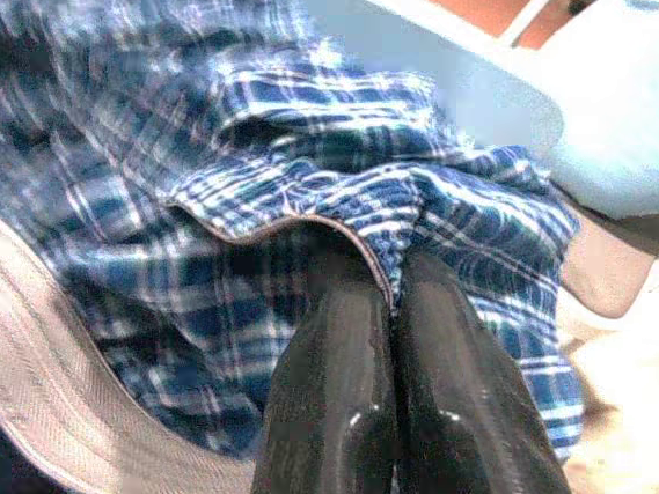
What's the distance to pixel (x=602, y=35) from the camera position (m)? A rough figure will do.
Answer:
roughly 0.62 metres
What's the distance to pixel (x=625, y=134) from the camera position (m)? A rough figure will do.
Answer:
roughly 0.61 metres
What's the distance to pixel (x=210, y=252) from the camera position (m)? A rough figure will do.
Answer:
roughly 0.11 metres
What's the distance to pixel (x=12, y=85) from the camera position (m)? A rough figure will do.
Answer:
roughly 0.18 metres
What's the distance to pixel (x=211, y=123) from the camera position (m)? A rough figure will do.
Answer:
roughly 0.13 metres
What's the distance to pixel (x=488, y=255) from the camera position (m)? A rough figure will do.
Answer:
roughly 0.12 metres
